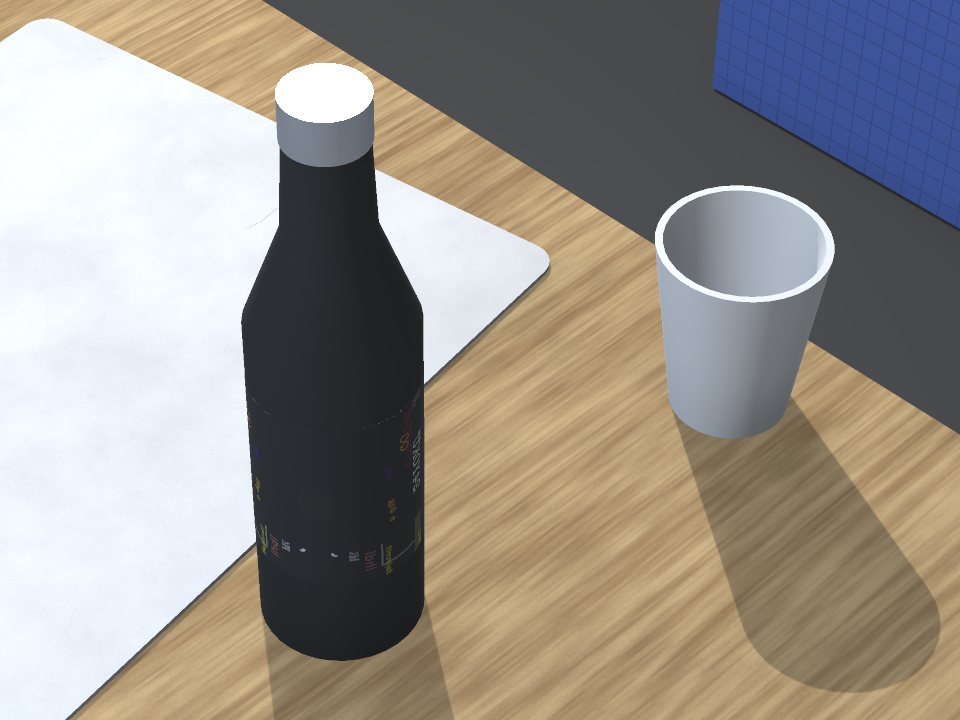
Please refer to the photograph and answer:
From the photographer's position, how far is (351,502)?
865 mm

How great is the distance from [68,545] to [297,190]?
22.4 cm

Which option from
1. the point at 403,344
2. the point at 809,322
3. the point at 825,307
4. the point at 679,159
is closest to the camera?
the point at 403,344

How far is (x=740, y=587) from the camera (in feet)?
3.111

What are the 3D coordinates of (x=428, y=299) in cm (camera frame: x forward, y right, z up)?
(105.9, -2.1, 2.5)

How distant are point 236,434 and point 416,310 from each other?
180 mm

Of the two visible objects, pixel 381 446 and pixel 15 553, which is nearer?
pixel 381 446

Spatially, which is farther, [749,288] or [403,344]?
[749,288]

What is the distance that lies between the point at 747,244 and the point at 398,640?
0.212 metres

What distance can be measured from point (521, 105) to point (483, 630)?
1.540 metres

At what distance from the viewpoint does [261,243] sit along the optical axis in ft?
3.554

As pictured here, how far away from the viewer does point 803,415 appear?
1015mm

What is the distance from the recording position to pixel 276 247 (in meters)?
0.820

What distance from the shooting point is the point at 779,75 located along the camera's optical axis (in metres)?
2.375

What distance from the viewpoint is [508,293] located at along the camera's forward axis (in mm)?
1062

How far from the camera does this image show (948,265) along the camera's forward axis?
89.47 inches

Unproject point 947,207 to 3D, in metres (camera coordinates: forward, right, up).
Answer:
(2.301, 0.418, 0.136)
